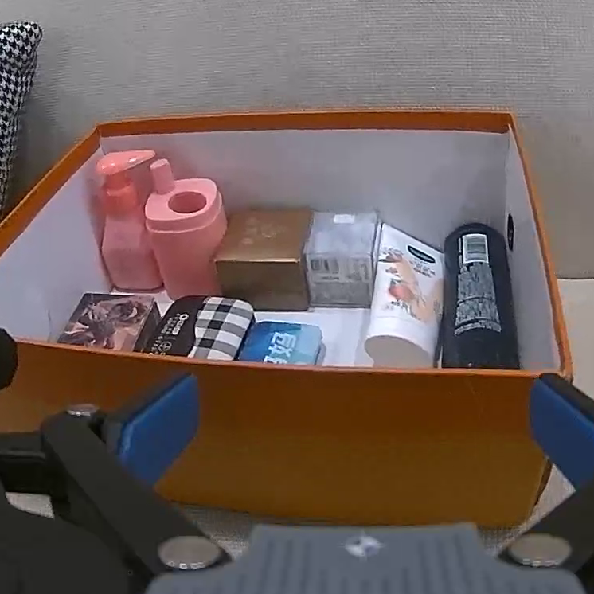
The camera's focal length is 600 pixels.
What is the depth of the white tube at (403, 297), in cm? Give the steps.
Physical size ≈ 4.2 cm
Edge pixels: (372, 294), (440, 301)
Apparent size = √((440 − 372)² + (301 − 294)²) = 68 px
Depth = focal length × physical size ÷ apparent size = 600 × 4.2 ÷ 68 = 37.1 cm
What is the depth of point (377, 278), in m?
0.363
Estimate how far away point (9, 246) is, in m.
0.285
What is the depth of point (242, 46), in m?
0.366
